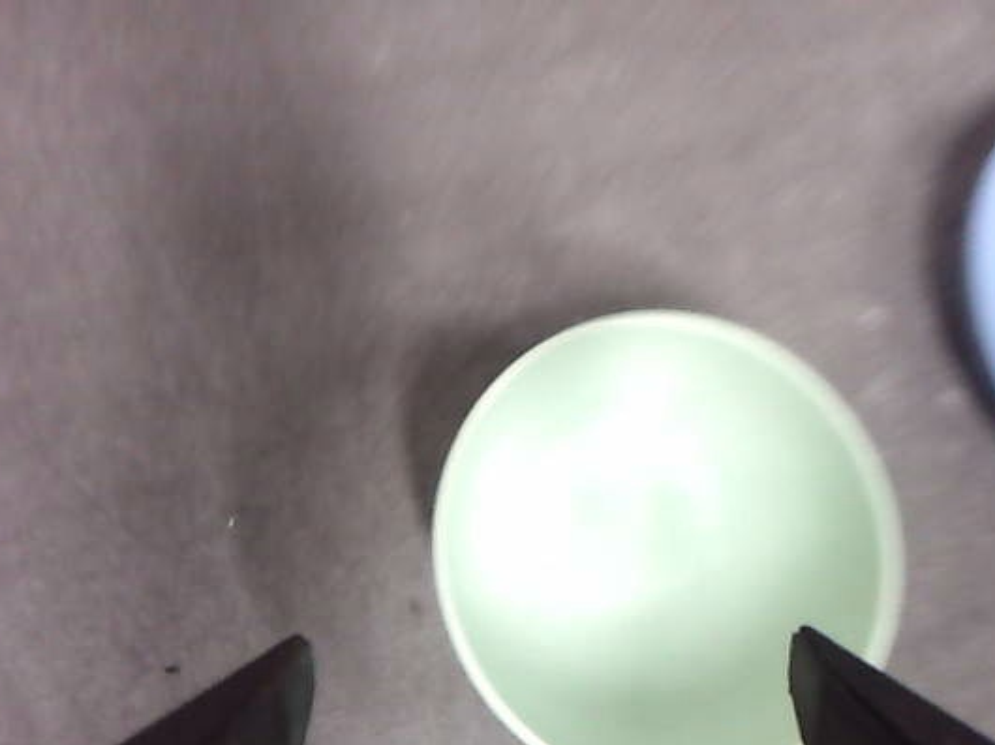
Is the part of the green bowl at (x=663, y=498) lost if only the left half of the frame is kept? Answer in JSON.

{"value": "yes"}

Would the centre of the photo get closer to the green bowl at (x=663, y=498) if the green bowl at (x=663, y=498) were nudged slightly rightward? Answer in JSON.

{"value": "no"}

